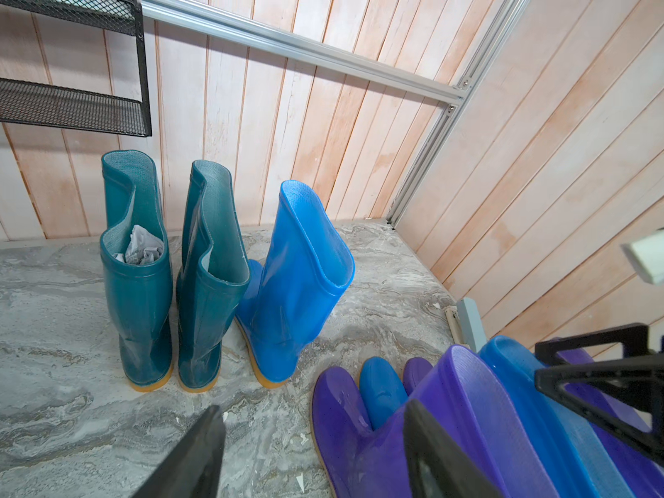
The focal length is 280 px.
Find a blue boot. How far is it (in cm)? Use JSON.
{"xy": [294, 289], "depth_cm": 31.5}
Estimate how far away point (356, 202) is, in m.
0.854
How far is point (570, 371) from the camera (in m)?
0.209
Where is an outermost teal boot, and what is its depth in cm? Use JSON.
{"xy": [137, 286], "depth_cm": 22.5}
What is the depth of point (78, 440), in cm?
33.3
